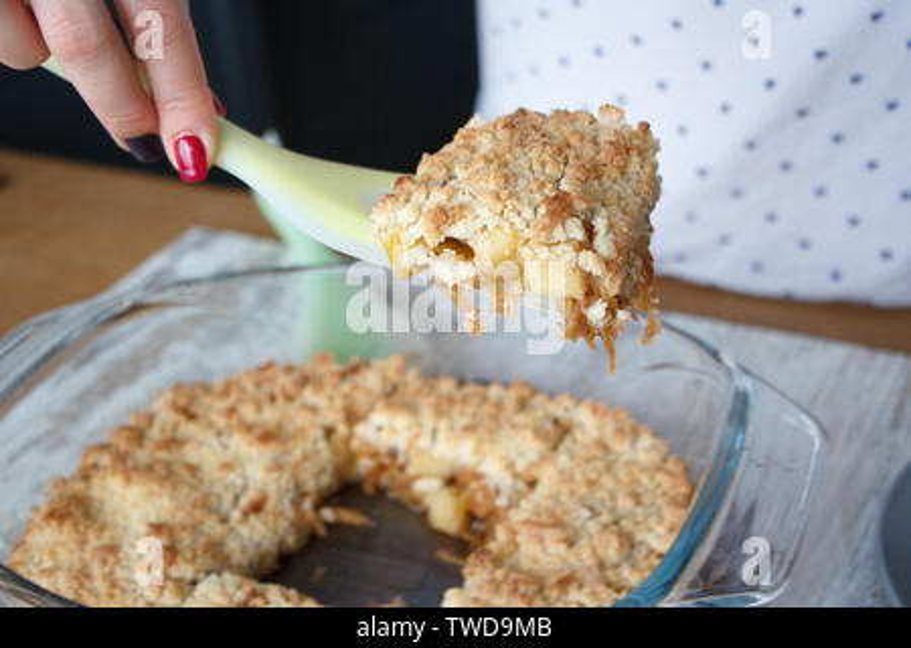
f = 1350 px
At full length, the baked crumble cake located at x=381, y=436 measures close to 0.244 m.
